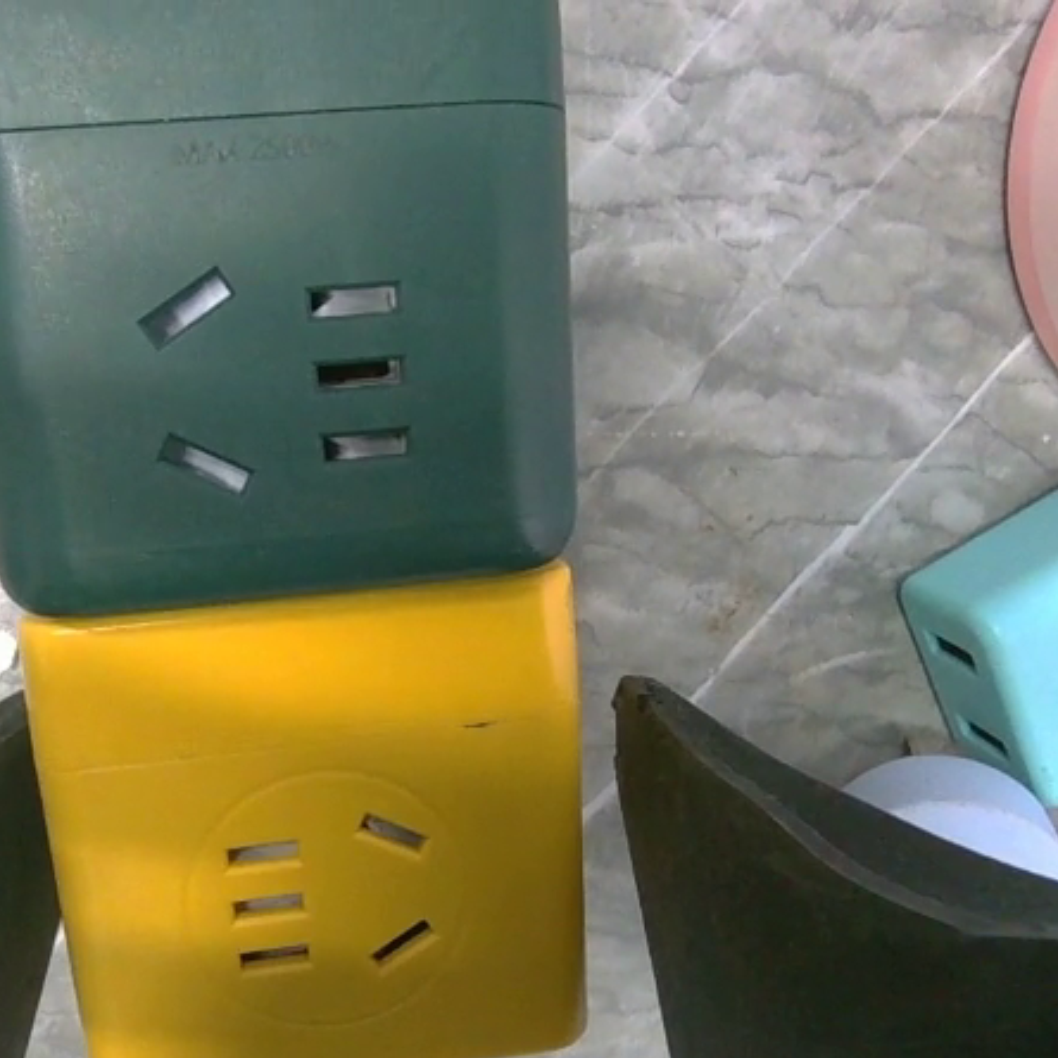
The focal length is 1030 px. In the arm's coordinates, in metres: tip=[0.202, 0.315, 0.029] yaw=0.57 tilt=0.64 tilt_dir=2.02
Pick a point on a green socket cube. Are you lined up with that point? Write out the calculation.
Green socket cube: at (250, 189)
Going straight down, the gripper lands at: (352, 695)
Offset right in the picture: about -0.010 m
Offset up in the picture: about 0.064 m
Picture right, in the arm's axes = (cos(yaw), sin(yaw)) = (cos(0.57), sin(0.57)) = (0.842, 0.540)
Picture up, in the arm's axes = (-sin(yaw), cos(yaw)) = (-0.540, 0.842)
Move = offset right * picture right + offset up * picture up = -0.010 * (0.842, 0.540) + 0.064 * (-0.540, 0.842) = (-0.043, 0.048) m
Target = tip + move = (0.202, 0.315) + (-0.043, 0.048) = (0.159, 0.363) m
Distance to move = sqrt((-0.043)^2 + 0.048^2) = 0.064 m
Lined up (within 0.02 m)? 0.064 >= 0.02, so no
